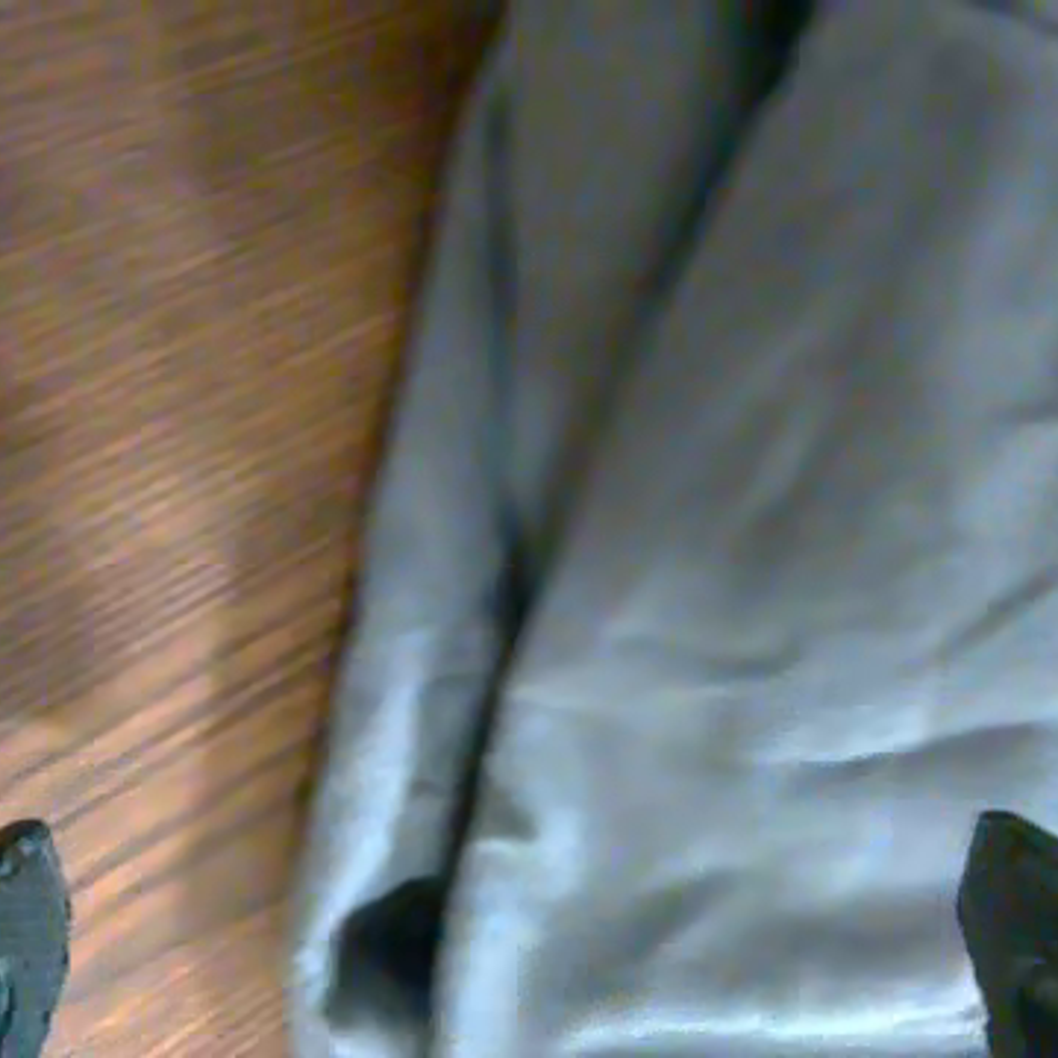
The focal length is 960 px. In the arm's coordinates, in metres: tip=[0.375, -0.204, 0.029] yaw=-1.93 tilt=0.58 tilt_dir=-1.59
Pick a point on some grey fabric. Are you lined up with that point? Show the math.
Grey fabric: pixel (709, 474)
Spot straight below the gripper: (363, 718)
Gap right in the image ≈ 0.049 m
Gap up in the image ≈ 0.030 m
Image right, in the arm's axes = (cos(yaw), sin(yaw)) = (cos(-1.93), sin(-1.93)) = (-0.352, -0.936)
Image up, in the arm's axes = (-sin(yaw), cos(yaw)) = (0.936, -0.352)
Move = gap right × image right + gap up × image up = 0.049 × (-0.352, -0.936) + 0.030 × (0.936, -0.352) = (0.011, -0.056) m
Goal = tip + move = (0.375, -0.204) + (0.011, -0.056) = (0.386, -0.260) m
Length of the move = √(0.011² + (-0.056)²) = 0.057 m
Lined up (within 0.02 m)? 0.057 ≥ 0.02, so no
